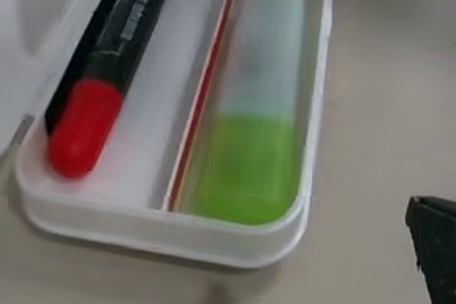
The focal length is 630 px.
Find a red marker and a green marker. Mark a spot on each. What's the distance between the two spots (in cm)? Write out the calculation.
Red marker: pixel (81, 135), depth ≈ 18.7 cm
Green marker: pixel (249, 159), depth ≈ 17.9 cm
Gap in the image plane ≈ 5.0 cm
Depth gap = 18.7 − 17.9 = 0.8 cm
Total distance = √(gap in the image plane² + depth gap²) = √(5.0² + 0.8²) = 5.1 cm
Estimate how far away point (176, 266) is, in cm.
17.6
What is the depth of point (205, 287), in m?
0.171
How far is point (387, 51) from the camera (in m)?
0.220
